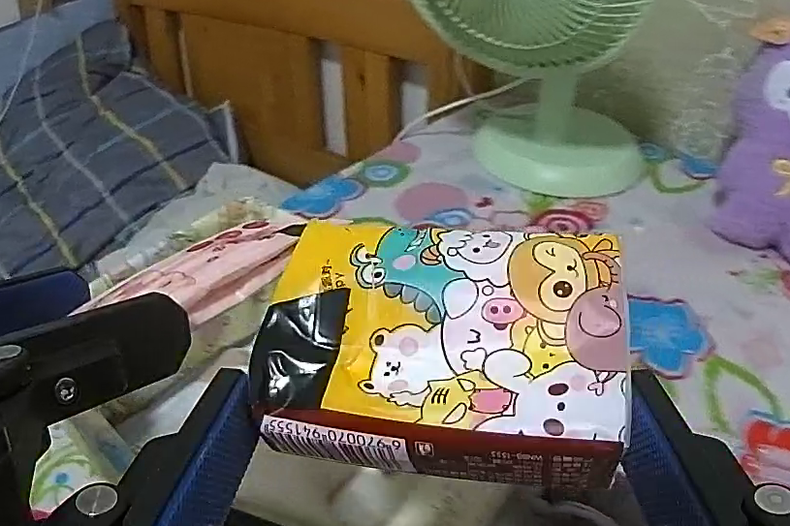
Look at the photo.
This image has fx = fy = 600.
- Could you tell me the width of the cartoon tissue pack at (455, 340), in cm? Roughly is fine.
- About 5 centimetres.
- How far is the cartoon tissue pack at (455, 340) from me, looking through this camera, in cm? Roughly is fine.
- About 11 centimetres.
